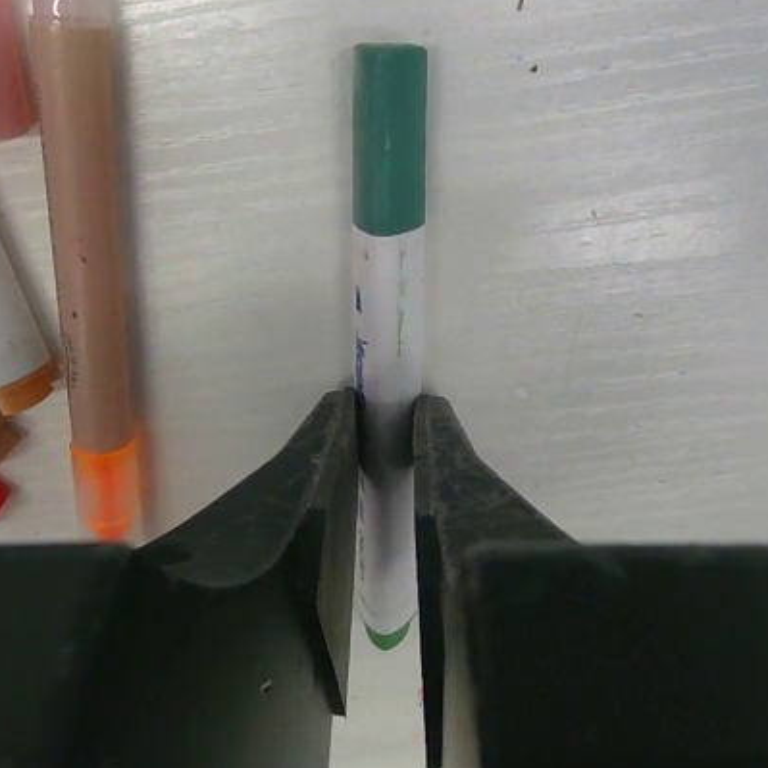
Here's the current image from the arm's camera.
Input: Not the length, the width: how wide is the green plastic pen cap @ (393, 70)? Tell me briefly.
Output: Close to 1.2 centimetres.
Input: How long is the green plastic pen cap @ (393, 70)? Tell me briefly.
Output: Roughly 3.0 centimetres at its longest.
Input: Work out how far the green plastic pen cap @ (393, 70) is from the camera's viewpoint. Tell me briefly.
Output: About 11.8 centimetres from the camera.
